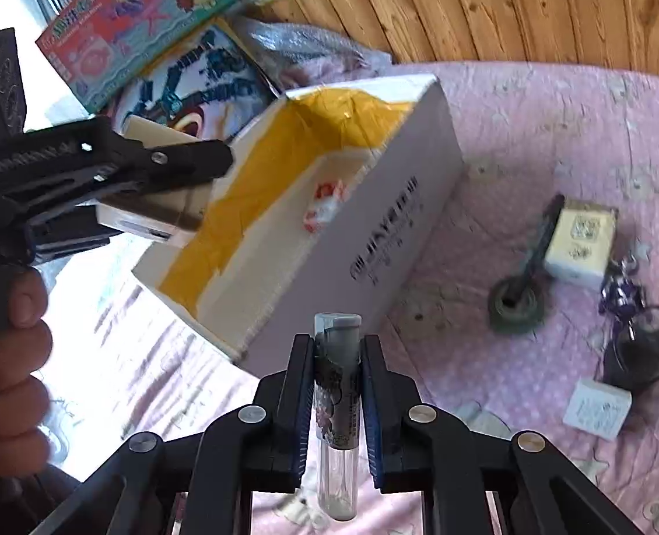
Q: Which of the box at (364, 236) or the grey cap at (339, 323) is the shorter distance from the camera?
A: The grey cap.
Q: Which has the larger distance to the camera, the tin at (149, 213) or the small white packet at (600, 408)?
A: The small white packet.
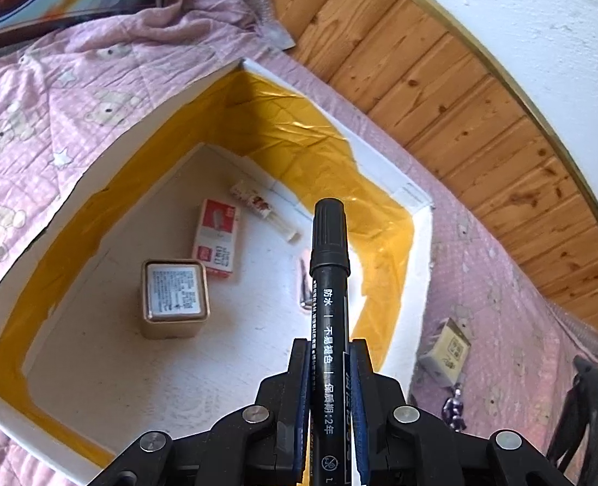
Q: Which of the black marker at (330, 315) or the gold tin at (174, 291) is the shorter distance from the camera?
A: The black marker.
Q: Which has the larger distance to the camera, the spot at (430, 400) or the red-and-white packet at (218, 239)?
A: The spot at (430, 400).
